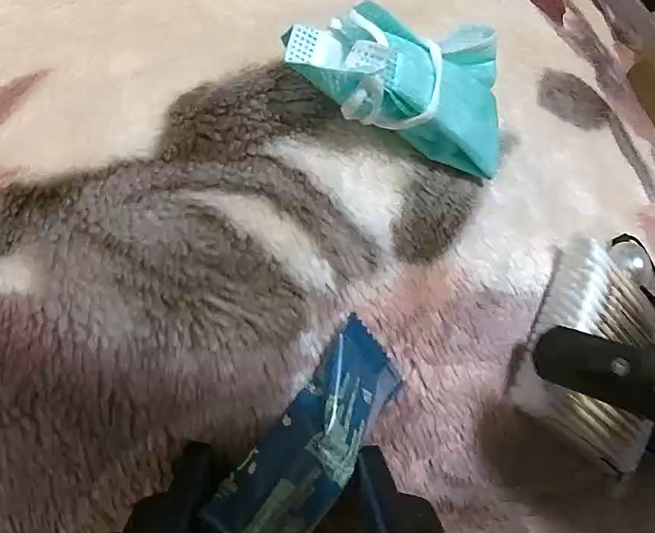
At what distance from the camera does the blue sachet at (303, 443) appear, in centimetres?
10.0 centimetres.
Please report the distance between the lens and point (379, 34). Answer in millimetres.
120 millimetres.
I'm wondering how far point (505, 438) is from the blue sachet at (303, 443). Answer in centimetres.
7.5 centimetres.
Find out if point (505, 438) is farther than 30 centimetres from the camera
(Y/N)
N.
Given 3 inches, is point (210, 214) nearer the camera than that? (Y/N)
N.
